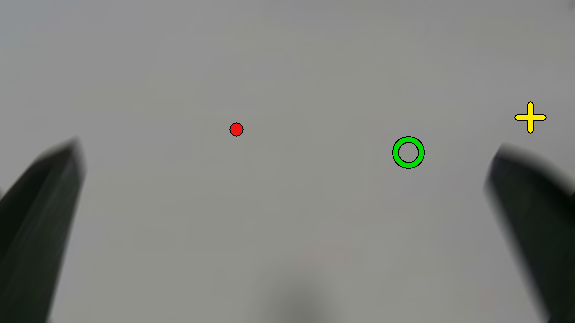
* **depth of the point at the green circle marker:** 25 cm.
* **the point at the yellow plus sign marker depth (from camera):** 27 cm.
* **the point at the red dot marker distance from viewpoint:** 26 cm.
